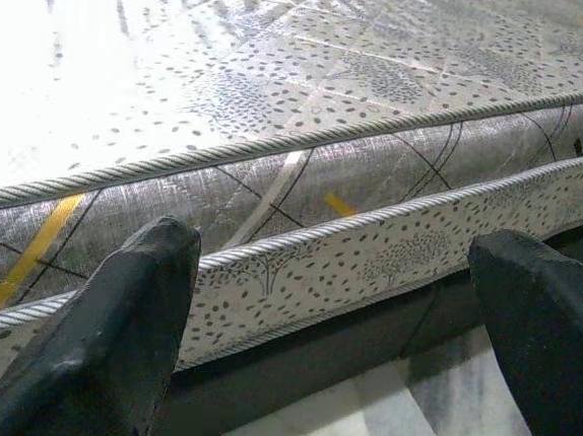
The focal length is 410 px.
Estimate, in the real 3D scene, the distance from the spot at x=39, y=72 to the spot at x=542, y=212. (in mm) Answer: Around 533 mm.
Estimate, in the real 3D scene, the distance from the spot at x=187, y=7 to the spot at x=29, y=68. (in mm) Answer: Around 208 mm.
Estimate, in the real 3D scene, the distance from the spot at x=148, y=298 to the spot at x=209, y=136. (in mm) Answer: Around 245 mm.
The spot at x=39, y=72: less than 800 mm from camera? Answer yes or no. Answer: Yes.
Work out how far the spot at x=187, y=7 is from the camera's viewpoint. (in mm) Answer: The depth is 495 mm.
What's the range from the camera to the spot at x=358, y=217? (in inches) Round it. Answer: Its depth is about 13 in.
